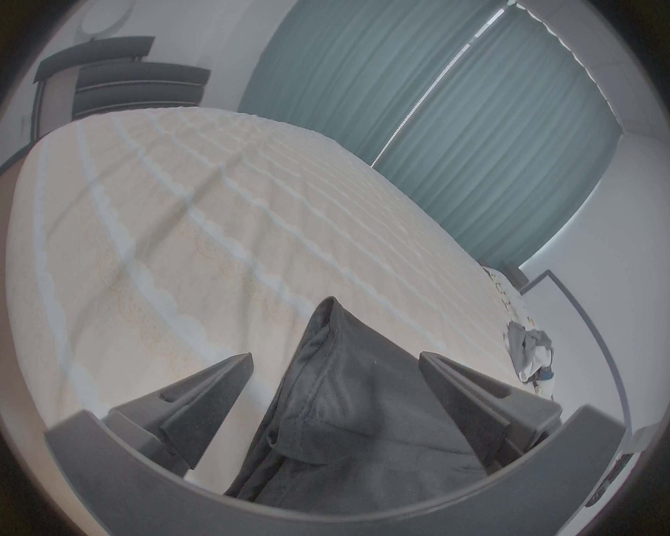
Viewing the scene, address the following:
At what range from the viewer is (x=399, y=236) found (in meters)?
0.408

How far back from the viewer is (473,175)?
3.733 feet

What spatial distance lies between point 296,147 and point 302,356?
567mm

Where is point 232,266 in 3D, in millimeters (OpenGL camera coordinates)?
(-85, 1, -139)

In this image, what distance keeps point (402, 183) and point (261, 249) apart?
5.117 ft

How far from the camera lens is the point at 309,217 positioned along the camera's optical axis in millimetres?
250

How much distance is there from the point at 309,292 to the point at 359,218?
225mm

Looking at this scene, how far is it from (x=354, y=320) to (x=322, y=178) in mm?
340

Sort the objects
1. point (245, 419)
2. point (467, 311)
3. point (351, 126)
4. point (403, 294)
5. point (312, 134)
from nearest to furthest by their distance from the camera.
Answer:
point (245, 419) < point (403, 294) < point (467, 311) < point (312, 134) < point (351, 126)

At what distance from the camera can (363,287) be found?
8.47 inches

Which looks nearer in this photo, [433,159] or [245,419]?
[245,419]

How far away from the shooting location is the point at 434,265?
430mm

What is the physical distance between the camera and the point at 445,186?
1.274 meters

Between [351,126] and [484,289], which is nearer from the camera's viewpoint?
[484,289]

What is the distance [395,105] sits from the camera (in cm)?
108.4

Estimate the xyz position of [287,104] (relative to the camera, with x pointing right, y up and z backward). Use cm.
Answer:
(-44.6, 155.5, -132.3)

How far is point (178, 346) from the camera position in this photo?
0.083 m

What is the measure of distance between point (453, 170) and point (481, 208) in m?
0.408

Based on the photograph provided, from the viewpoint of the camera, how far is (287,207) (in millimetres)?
233

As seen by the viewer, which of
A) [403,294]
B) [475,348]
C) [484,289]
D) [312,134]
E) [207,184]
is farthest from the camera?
[312,134]

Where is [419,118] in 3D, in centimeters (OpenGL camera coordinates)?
(66.5, 116.3, -107.5)

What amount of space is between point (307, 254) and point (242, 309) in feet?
0.315

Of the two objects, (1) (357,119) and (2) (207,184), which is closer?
(2) (207,184)
